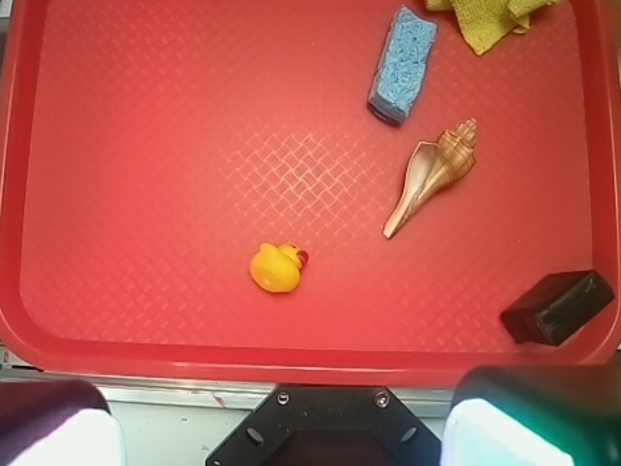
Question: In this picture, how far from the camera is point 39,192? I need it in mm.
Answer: Approximately 304 millimetres.

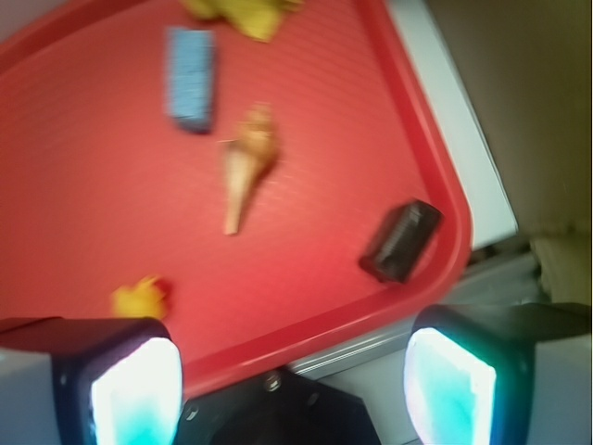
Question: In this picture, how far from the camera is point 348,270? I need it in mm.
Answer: Approximately 232 millimetres.

